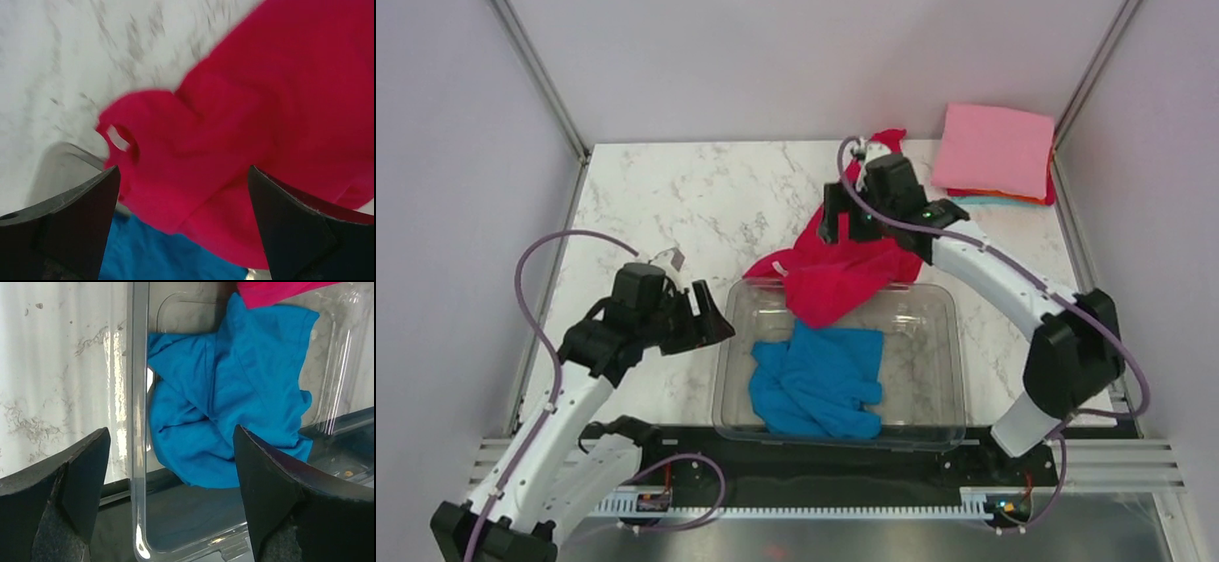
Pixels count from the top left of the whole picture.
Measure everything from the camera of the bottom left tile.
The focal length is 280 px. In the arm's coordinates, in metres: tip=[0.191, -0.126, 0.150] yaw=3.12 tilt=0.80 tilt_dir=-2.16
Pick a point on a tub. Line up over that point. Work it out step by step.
Tub: pixel (135, 404)
Going straight down, the gripper lands at: (131, 408)
Offset right in the image ≈ 0.003 m
Offset up in the image ≈ 0.002 m
Image right, in the arm's axes = (cos(yaw), sin(yaw)) = (cos(3.12), sin(3.12)) = (-1.000, 0.022)
Image up, in the arm's axes = (-sin(yaw), cos(yaw)) = (-0.022, -1.000)
Move = offset right · image right + offset up · image up = 0.003 · (-1.000, 0.022) + 0.002 · (-0.022, -1.000) = (-0.003, -0.002) m
New position = tip + move = (0.191, -0.126) + (-0.003, -0.002) = (0.188, -0.128) m
Distance to move = √((-0.003)² + (-0.002)²) = 0.004 m
Lined up to begin with (within 0.02 m)? 0.004 < 0.02, so yes
